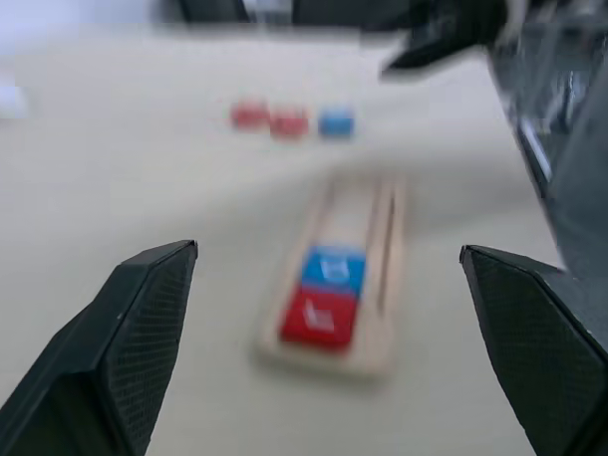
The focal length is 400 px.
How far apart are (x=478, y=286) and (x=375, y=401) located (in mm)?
84

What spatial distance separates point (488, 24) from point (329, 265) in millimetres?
184

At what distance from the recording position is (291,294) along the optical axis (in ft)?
0.65

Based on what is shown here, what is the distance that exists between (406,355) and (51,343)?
0.480 feet

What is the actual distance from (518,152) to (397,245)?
18.5 centimetres

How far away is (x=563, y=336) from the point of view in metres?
0.06

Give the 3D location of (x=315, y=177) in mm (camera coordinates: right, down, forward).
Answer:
(8, -37, 295)

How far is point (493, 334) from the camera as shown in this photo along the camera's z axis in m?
0.09

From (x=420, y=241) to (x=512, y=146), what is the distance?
0.585ft

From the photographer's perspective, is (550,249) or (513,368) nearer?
(513,368)

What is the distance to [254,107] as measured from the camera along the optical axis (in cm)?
41.0

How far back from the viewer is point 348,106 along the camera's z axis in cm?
41.6

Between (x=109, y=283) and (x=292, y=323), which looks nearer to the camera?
(x=109, y=283)

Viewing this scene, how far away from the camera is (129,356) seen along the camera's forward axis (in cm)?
6.3

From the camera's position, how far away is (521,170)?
311 millimetres

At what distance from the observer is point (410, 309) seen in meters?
0.19

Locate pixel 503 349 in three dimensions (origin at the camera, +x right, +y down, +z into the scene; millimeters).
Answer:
(41, 25, 80)

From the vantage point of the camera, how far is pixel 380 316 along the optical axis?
0.19 meters

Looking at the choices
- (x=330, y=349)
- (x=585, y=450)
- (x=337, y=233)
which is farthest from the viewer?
(x=337, y=233)

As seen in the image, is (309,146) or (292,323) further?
(309,146)

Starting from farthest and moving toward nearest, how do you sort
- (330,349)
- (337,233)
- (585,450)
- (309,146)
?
(309,146) → (337,233) → (330,349) → (585,450)

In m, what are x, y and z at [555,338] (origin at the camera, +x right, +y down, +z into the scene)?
(0.042, 0.019, 0.065)

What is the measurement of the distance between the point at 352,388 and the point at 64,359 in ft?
0.42
